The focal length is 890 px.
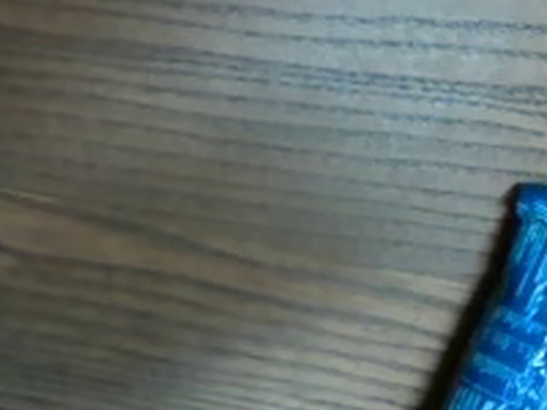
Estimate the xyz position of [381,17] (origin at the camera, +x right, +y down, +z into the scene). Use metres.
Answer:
(0.030, -0.050, 0.245)

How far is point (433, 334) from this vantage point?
26.0 cm

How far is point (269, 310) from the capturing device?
0.256 metres

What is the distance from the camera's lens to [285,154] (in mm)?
249

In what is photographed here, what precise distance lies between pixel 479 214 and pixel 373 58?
0.174 ft

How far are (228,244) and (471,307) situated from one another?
0.072 metres

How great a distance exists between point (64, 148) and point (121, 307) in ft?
0.142

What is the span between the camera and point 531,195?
0.249 meters

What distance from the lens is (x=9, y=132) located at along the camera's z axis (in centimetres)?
24.5

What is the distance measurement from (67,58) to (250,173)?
5.1cm

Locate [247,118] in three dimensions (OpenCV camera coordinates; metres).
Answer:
(-0.005, -0.022, 0.247)

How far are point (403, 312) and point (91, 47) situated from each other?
10.6 centimetres

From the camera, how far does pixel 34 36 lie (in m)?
0.241

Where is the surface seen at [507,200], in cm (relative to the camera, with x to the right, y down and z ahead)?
(6.8, -0.2, 25.5)

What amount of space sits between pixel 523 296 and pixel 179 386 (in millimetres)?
99

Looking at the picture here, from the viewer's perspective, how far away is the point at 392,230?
0.835 feet

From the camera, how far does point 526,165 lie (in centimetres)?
25.4

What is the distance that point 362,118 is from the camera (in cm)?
24.9
